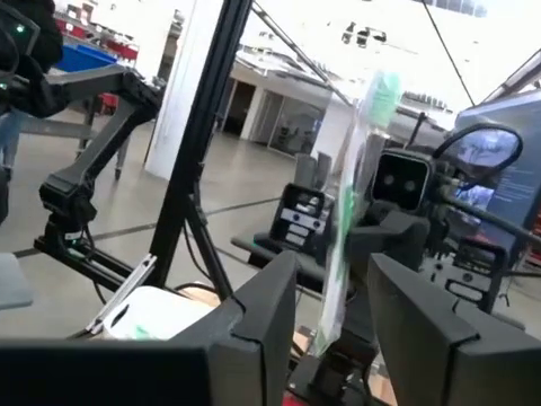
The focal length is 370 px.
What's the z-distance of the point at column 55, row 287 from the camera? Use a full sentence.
The point at column 55, row 287 lies at roughly 1.98m from the camera.

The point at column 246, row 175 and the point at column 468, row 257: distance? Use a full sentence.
A string stretched from the point at column 246, row 175 to the point at column 468, row 257 would measure 4.97m.

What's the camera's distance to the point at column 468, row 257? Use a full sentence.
The point at column 468, row 257 is at a depth of 0.25m.

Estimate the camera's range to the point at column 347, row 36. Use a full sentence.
From the lens, the point at column 347, row 36 is about 4.51m away.

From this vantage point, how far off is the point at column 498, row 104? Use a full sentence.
The point at column 498, row 104 appears at a camera distance of 0.97m.

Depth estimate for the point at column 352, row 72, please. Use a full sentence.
The depth at the point at column 352, row 72 is 4.58m.

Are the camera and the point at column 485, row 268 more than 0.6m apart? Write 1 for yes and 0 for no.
0

